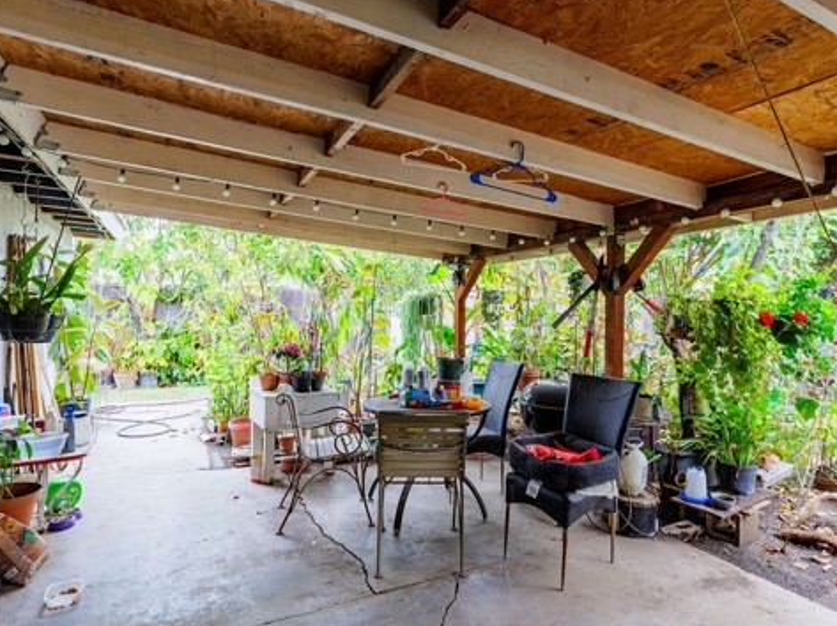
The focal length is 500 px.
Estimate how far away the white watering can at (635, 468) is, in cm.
332.2
